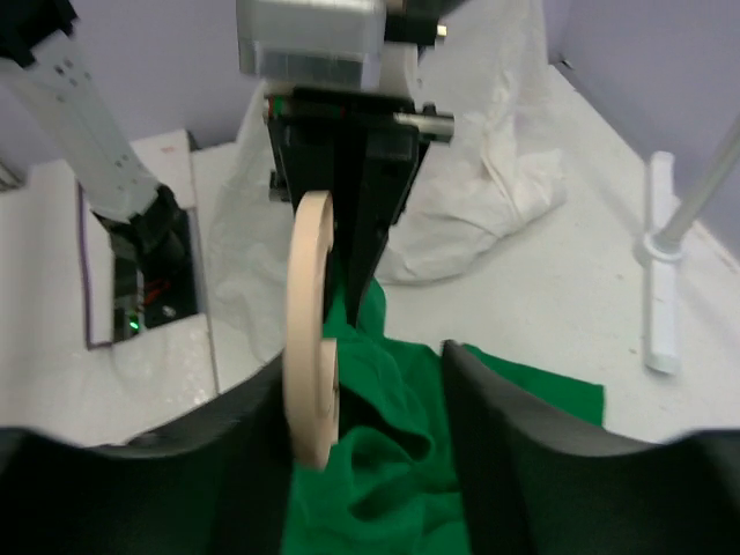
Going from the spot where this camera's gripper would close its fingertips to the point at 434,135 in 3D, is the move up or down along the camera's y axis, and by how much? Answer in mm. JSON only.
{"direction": "up", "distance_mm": 80}

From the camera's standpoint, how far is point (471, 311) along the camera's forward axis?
589 mm

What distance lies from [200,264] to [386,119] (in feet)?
1.763

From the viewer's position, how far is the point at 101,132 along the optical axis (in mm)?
450

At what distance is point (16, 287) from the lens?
0.639 metres

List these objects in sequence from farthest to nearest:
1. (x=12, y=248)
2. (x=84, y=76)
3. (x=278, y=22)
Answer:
(x=12, y=248)
(x=84, y=76)
(x=278, y=22)

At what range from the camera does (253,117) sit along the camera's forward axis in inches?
17.09

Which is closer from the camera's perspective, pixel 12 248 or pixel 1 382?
pixel 1 382

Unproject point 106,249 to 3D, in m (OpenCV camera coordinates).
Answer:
(-0.406, -0.053, 0.672)

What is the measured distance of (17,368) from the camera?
1.874 feet

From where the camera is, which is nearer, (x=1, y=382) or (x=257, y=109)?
(x=257, y=109)

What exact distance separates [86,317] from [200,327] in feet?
0.539

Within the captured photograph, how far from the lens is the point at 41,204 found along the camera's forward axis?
2.380 feet

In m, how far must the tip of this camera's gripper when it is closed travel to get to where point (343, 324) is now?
0.080

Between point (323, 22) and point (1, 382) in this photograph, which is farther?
point (1, 382)

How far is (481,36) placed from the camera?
57.1 centimetres

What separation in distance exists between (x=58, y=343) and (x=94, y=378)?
82 mm

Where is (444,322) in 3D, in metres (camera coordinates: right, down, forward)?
(0.083, 0.048, 0.582)

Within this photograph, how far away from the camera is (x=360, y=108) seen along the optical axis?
0.593 feet

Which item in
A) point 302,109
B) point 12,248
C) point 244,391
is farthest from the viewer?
point 12,248

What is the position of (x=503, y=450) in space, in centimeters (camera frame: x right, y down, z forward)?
(2.1, 2.8, 7.7)

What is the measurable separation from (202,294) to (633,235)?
1.994 feet

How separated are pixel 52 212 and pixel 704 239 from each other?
0.982 meters

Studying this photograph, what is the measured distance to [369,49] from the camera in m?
0.128

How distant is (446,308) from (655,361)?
0.814ft

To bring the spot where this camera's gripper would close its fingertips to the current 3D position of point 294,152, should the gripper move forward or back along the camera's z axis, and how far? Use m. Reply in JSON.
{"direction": "forward", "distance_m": 0.033}

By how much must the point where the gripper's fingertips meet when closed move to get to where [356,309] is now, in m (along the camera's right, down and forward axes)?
(-0.010, -0.005, 0.084)
